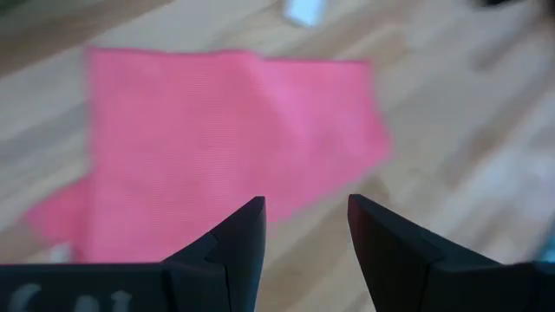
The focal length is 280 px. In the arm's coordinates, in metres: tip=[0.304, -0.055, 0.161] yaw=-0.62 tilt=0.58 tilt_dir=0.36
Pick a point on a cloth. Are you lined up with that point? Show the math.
Cloth: at (234, 138)
Spot straight below the gripper: (230, 200)
Offset right in the picture ≈ 0.003 m
Offset up in the picture ≈ 0.061 m
Picture right, in the arm's axes = (cos(yaw), sin(yaw)) = (cos(-0.62), sin(-0.62)) = (0.814, -0.581)
Picture up, in the arm's axes = (-sin(yaw), cos(yaw)) = (0.581, 0.814)
Move = offset right × picture right + offset up × picture up = 0.003 × (0.814, -0.581) + 0.061 × (0.581, 0.814) = (0.038, 0.048) m
New position = tip + move = (0.304, -0.055) + (0.038, 0.048) = (0.342, -0.007) m
Distance to move = √(0.038² + 0.048²) = 0.061 m
Lined up (within 0.02 m)? 0.061 ≥ 0.02, so no
